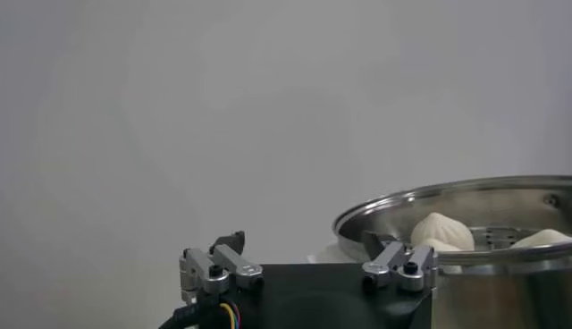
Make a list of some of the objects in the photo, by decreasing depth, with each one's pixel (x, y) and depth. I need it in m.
1. white steamed bun: [440, 227]; 0.373 m
2. white steamed bun: [547, 236]; 0.258 m
3. stainless steel pot: [494, 285]; 0.199 m

